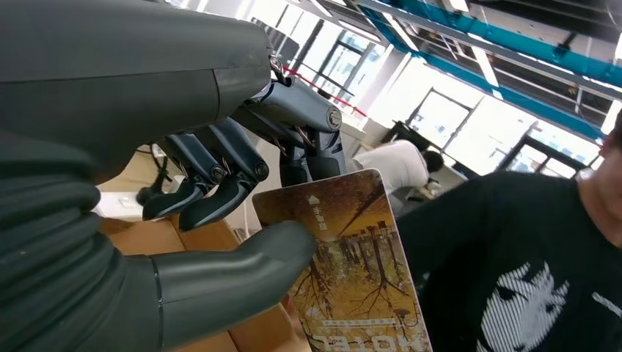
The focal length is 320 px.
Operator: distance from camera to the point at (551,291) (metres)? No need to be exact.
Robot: about 0.45 metres
